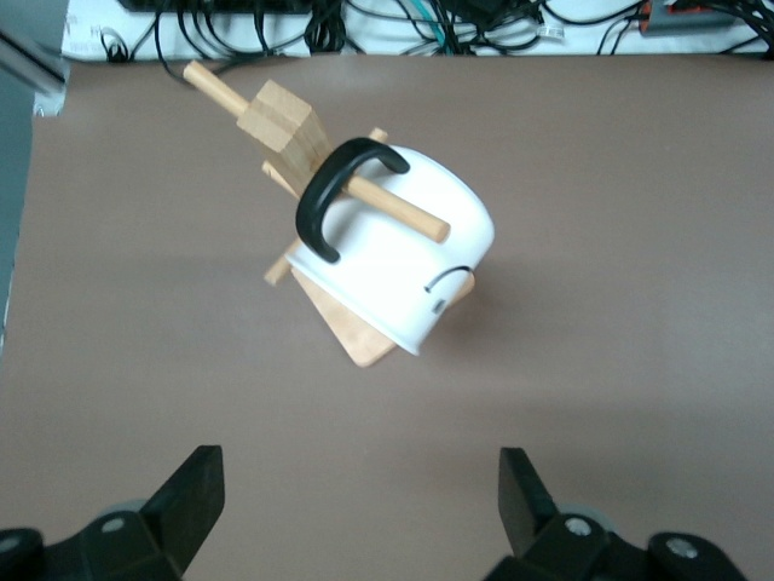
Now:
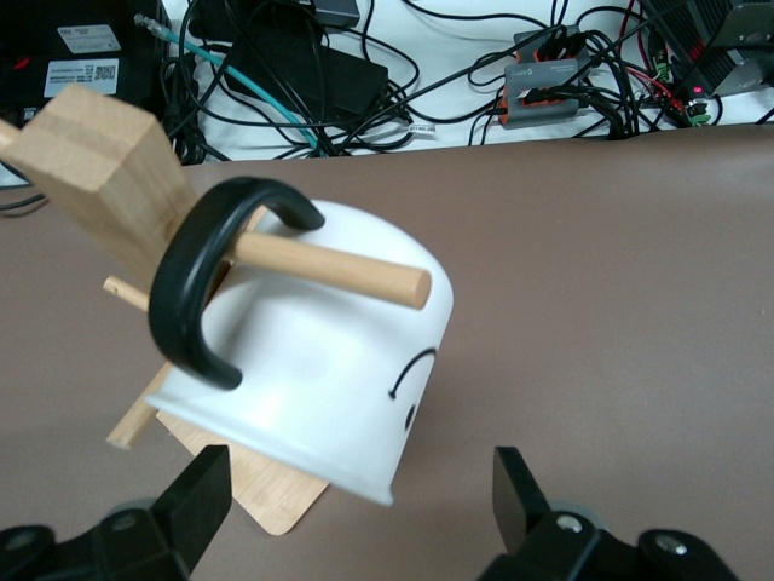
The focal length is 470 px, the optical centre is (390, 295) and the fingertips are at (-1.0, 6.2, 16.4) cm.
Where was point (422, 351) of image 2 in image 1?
[456, 267]
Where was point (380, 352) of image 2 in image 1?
[424, 262]
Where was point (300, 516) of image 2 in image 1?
[379, 357]
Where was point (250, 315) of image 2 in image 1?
[352, 221]
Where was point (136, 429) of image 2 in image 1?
[279, 274]
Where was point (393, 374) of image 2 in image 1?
[430, 278]
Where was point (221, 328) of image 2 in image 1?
[333, 226]
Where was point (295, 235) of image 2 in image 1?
[388, 176]
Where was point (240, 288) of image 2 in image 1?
[348, 202]
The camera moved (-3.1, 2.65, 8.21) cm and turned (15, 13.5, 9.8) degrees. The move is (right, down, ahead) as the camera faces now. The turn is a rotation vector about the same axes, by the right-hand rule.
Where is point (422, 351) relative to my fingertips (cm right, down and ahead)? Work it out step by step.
Same point in image 1: (456, 267)
Lens distortion: small
Corrected for the turn = (456, 267) rotated by (-15, -13.5, -9.8) degrees = (350, 390)
Parallax in x = 350 - 422 = -72 px
Pixels from centre = 350 - 390 = -40 px
Depth = (focal length * move right - pixels from centre * move ahead) / parallax = (470 * (-3.1) - (-40) * 8.21) / (-72) = (-1457 - (-328.4)) / (-72) = -1128.6 / (-72) = 15.7 cm
Right of the camera = (x - centre x) * depth / focal length = (422 - 390) * 15.7 / 470 = 1.1 cm
Down from the camera = (y - centre y) * depth / focal length = (351 - 295) * 15.7 / 470 = 1.9 cm
Offset = (right, down, depth) - fingertips = (1.1, 1.9, 15.7) - (-1.0, 6.2, 16.4) = (2.1, -4.3, -0.7) cm
Between the fingers? no
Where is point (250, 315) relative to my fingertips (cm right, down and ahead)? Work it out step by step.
Same point in image 1: (352, 221)
Lens distortion: small
Corrected for the turn = (352, 221) rotated by (-15, -13.5, -9.8) degrees = (235, 362)
Parallax in y = 362 - 315 = 47 px
Pixels from centre = 362 - 295 = 67 px
Depth = (focal length * move down - pixels from centre * move ahead) / parallax = (470 * 2.65 - 67 * 8.21) / 47 = (1245.5 - 550.07) / 47 = 695.43 / 47 = 14.8 cm
Right of the camera = (x - centre x) * depth / focal length = (250 - 390) * 14.8 / 470 = -4.4 cm
Down from the camera = (y - centre y) * depth / focal length = (315 - 295) * 14.8 / 470 = 0.6 cm
Offset = (right, down, depth) - fingertips = (-4.4, 0.6, 14.8) - (-1.0, 6.2, 16.4) = (-3.4, -5.6, -1.6) cm
Between the fingers? no
